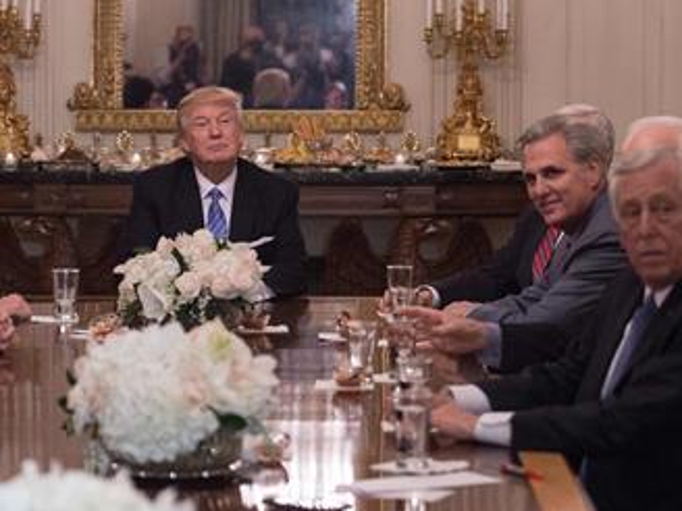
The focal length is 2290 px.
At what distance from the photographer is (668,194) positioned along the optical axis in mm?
4512

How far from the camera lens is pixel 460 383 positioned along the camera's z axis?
5446 mm

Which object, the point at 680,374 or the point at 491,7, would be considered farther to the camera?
the point at 491,7

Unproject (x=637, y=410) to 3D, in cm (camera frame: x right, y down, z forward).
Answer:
(56, 29, 437)

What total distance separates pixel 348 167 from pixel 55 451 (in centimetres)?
610

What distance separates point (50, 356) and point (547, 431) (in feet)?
6.43

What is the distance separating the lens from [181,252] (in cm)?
603

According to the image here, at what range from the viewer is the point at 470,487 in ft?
13.1

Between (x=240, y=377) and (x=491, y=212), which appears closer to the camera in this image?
(x=240, y=377)

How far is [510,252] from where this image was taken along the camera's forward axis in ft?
25.1

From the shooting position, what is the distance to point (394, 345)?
5.86 m

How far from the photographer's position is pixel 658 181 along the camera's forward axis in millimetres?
4511

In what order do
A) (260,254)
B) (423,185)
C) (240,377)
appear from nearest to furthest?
(240,377) < (260,254) < (423,185)

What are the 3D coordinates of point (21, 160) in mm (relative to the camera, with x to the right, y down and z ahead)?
(-1460, -434, 10428)

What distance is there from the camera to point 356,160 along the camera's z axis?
10.5m

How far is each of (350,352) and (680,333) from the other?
3.85ft

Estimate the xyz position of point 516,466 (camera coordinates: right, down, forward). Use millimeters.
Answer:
(320, 385, 4191)

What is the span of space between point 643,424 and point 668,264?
343 mm

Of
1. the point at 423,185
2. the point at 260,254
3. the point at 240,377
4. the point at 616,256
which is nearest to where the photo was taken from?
the point at 240,377

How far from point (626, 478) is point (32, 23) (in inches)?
275

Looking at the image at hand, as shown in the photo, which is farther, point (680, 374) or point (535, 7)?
point (535, 7)

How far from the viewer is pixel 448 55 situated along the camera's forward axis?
11185 mm

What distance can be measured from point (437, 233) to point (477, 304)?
10.6 feet
